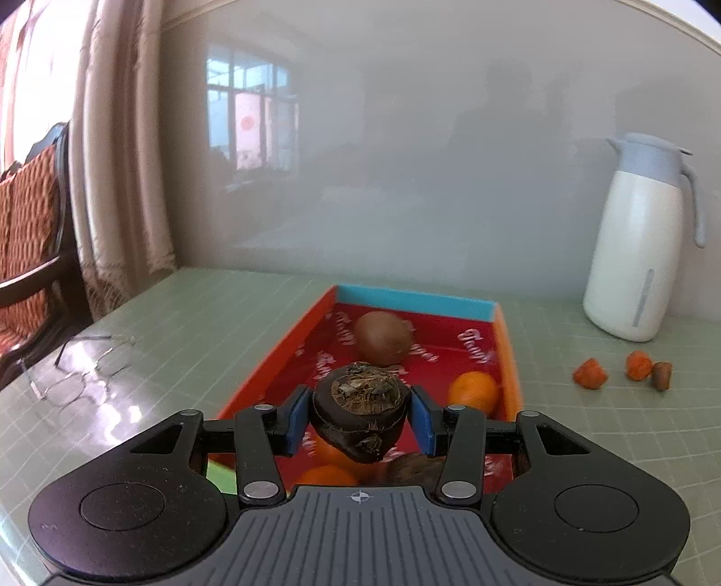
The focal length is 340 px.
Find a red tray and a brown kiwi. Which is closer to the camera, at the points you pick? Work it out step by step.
Red tray: pixel (288, 356), depth ≈ 25.0 cm
Brown kiwi: pixel (383, 337), depth ≈ 29.0 cm
Comparison: 25.0 < 29.0
Answer: red tray
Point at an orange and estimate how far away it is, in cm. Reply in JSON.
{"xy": [472, 392], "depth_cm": 22.7}
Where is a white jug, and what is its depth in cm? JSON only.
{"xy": [640, 243], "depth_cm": 29.0}
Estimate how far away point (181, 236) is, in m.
0.60
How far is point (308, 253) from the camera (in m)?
0.54
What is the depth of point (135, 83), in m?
0.40
